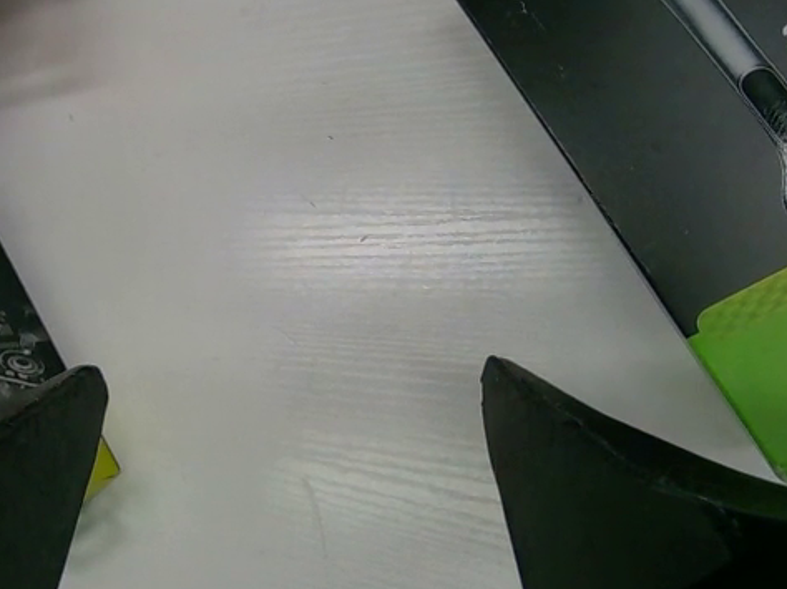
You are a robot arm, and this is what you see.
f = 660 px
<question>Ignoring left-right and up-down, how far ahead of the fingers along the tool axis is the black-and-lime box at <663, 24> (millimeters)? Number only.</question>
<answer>87</answer>
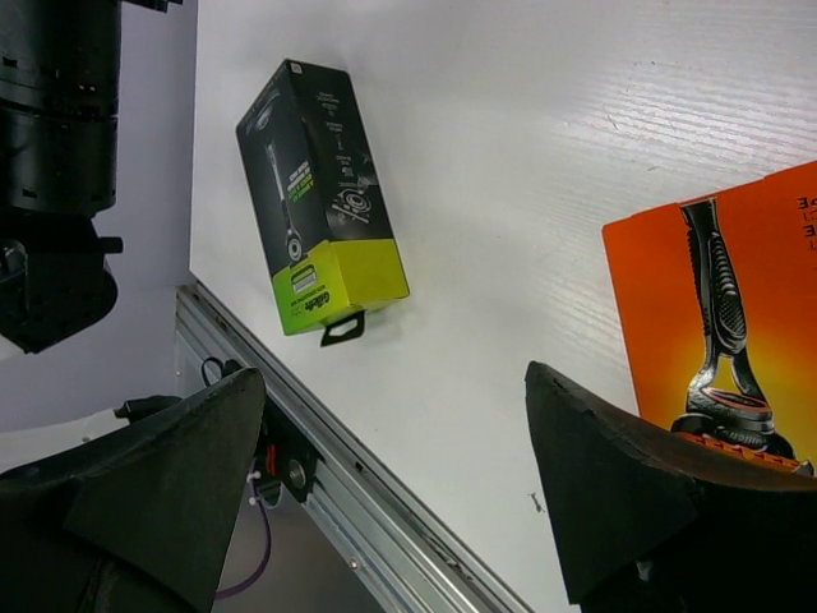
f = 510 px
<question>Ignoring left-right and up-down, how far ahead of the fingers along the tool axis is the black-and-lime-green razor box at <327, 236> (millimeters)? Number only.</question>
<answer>169</answer>
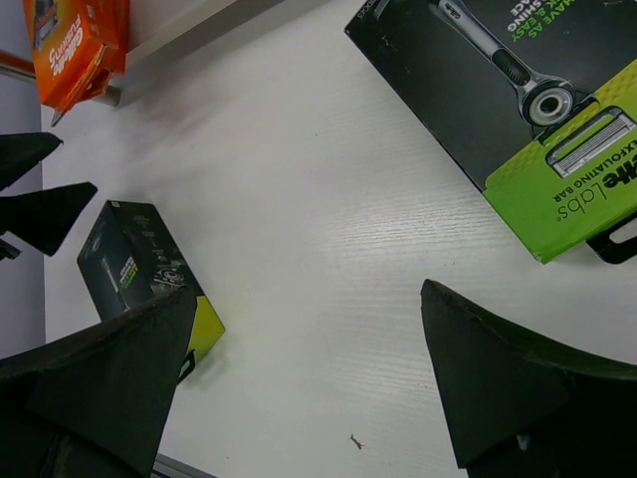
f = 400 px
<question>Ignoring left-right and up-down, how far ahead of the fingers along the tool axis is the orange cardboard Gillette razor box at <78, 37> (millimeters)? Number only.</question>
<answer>255</answer>
